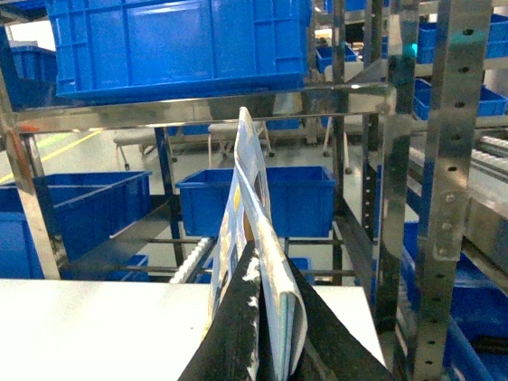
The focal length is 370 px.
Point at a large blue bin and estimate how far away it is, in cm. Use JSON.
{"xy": [183, 28], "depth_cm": 54.6}
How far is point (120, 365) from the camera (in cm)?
52.4
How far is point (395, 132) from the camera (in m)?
0.535
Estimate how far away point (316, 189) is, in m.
1.047
